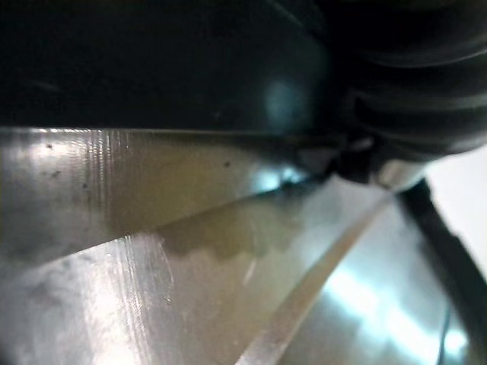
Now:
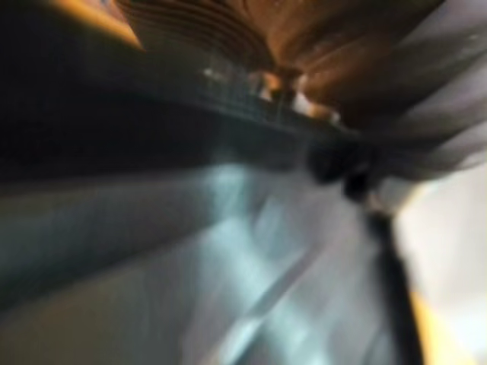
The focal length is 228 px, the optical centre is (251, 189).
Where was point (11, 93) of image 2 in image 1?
on the gripper
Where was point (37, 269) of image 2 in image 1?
on the gripper
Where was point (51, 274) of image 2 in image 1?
on the gripper
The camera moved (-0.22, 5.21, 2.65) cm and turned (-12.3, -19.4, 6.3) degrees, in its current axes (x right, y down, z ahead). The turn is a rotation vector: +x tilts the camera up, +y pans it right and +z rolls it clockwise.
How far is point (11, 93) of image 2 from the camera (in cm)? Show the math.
Same point in image 1: it moves with the camera, so can't triangulate
Depth ≈ 4.2 cm
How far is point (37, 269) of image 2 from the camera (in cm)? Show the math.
Same point in image 1: it moves with the camera, so can't triangulate
Depth ≈ 4.3 cm
